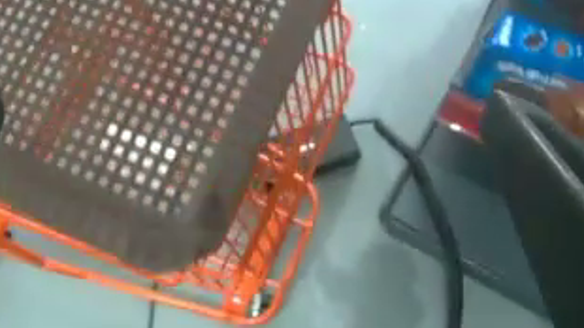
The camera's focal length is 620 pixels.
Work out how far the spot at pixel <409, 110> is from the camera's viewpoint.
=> 120.4 cm
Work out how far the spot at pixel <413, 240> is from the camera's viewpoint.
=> 108.0 cm
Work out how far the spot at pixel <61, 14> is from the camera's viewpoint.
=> 41.5 cm
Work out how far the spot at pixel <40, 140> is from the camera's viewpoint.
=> 38.3 cm
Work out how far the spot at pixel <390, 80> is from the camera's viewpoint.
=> 123.0 cm
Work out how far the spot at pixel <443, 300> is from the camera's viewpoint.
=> 106.7 cm
